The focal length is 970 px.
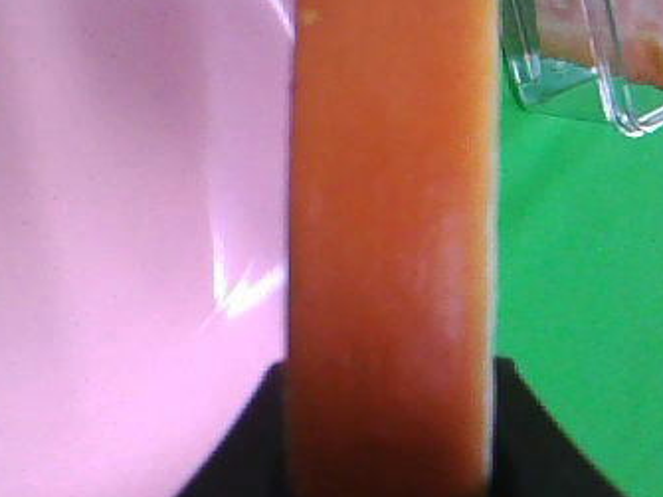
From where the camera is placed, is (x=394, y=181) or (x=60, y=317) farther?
(x=60, y=317)

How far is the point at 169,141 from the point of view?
24.2 centimetres

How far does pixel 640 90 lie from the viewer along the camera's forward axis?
27.5 cm

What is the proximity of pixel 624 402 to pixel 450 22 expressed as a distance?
0.961 feet

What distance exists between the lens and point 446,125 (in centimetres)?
8.5

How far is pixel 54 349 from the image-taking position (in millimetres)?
234

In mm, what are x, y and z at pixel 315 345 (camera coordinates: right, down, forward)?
(-1, 9, 87)

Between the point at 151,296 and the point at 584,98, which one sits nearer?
the point at 151,296

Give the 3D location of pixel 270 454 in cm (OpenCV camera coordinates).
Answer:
(-0.6, 1.9, 9.5)

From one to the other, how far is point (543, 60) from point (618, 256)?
8.6 centimetres

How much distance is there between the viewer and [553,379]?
0.33 metres

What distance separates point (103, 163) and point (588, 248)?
17.6cm

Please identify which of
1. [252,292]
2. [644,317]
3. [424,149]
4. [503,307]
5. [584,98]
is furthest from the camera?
[644,317]

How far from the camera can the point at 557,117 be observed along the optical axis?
0.32 metres

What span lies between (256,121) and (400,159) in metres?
0.17

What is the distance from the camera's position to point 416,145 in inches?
3.37

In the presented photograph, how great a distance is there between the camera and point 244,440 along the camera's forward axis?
0.10 metres

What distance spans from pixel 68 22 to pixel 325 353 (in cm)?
16.4

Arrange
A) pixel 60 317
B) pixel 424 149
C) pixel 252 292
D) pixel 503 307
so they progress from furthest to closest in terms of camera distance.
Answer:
pixel 503 307 → pixel 252 292 → pixel 60 317 → pixel 424 149

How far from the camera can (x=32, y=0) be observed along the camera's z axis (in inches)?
8.73

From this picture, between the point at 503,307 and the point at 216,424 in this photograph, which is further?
the point at 503,307

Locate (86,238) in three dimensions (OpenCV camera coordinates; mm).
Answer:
(-58, -3, 234)

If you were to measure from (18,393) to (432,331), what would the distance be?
0.17m
